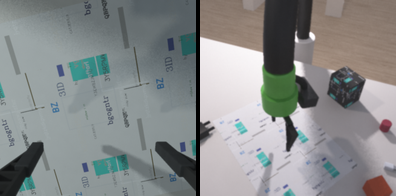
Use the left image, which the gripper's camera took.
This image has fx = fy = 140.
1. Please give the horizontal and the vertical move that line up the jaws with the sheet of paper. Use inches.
0.3 inches to the left, then 1.1 inches up
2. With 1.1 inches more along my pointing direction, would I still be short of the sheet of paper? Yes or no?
yes
